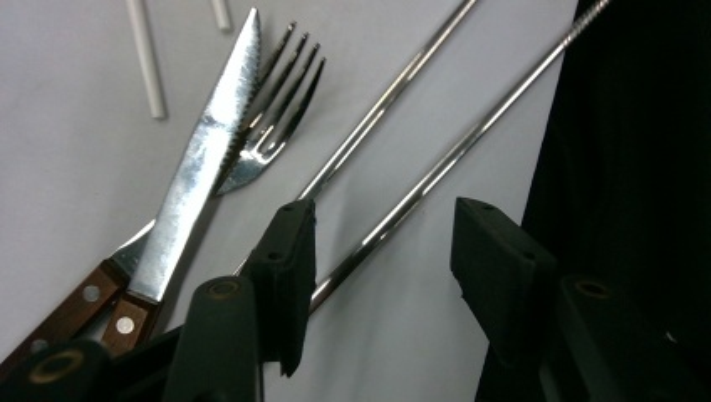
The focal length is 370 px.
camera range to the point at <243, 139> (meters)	0.132
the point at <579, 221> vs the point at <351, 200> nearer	point at <351, 200>
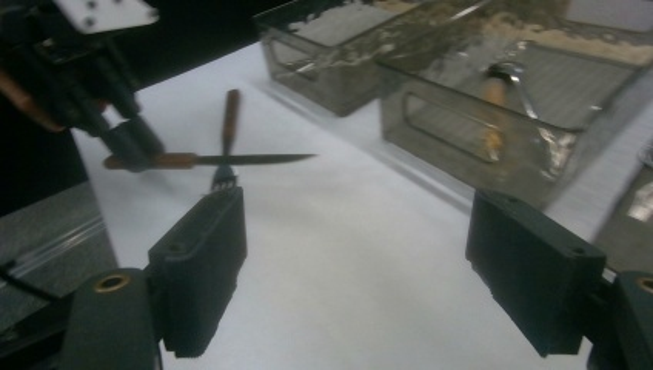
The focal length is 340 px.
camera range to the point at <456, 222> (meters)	0.239
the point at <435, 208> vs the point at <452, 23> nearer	point at <435, 208>
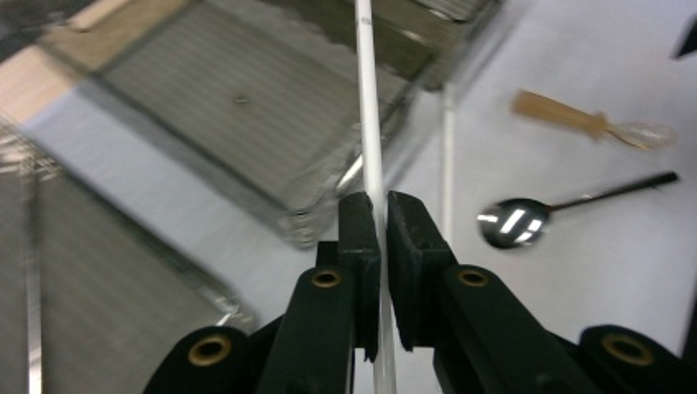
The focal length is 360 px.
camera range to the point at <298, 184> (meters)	0.277
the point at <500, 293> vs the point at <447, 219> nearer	point at <500, 293>
